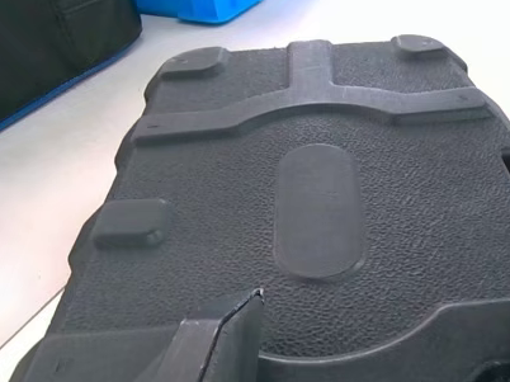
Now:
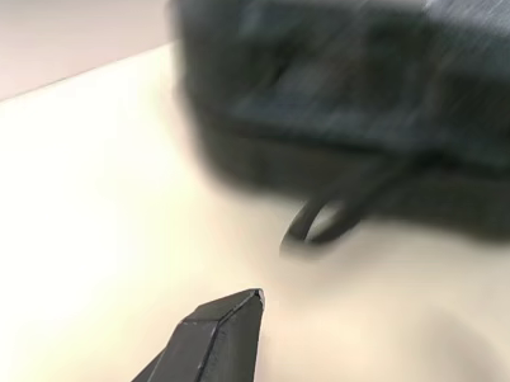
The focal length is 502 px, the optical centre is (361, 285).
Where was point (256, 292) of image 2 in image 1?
moved
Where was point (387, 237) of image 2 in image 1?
out of view
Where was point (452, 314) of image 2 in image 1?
out of view
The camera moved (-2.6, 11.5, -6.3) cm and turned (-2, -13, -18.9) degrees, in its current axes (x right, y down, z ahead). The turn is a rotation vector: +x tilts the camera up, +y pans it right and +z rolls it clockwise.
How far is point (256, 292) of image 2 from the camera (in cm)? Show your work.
In image 1: it moved, so can't triangulate
Estimated depth ≈ 10.3 cm
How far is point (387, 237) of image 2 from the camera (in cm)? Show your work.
In image 1: out of view, so can't triangulate
Estimated depth ≈ 15.5 cm
